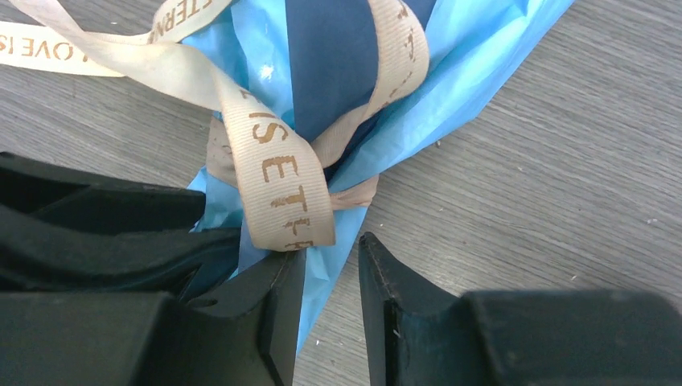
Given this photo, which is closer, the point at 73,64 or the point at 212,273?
the point at 212,273

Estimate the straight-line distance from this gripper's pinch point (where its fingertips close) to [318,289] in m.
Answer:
0.025

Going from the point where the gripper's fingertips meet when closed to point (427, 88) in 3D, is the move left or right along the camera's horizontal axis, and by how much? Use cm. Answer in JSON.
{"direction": "right", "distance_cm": 3.5}

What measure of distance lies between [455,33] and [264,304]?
109 mm

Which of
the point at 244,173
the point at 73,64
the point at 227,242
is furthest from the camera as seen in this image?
the point at 73,64

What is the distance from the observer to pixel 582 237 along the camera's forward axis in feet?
0.596

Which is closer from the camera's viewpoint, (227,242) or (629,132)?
(227,242)

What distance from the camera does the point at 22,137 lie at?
20.0 cm

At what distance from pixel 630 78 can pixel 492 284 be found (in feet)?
0.407

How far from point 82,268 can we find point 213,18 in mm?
105

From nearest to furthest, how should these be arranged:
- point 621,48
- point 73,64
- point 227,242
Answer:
point 227,242, point 621,48, point 73,64

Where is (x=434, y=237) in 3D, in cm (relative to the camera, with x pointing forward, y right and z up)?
(18.8, 5.3, -2.2)

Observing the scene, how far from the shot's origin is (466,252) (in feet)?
0.615

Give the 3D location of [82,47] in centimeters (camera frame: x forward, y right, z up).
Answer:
(18.6, -13.8, 8.2)

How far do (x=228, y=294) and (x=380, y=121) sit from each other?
8.1 cm

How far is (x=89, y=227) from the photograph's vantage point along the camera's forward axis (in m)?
0.114

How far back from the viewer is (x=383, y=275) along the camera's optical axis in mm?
94

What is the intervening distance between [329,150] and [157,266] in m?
0.064

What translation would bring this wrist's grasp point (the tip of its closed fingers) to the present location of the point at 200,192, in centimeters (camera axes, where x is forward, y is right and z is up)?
(0.6, -5.8, 2.0)

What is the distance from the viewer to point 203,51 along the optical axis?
138 mm

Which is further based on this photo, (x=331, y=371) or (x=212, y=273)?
(x=331, y=371)

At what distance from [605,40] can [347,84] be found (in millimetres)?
148

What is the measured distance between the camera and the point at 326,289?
0.159 meters

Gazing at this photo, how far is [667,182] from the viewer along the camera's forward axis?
175mm

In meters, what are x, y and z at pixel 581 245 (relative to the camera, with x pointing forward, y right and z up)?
(0.182, 0.129, -0.026)

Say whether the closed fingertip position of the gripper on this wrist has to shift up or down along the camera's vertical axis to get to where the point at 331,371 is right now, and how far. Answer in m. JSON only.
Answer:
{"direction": "down", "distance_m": 0.083}

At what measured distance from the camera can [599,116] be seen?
174 millimetres
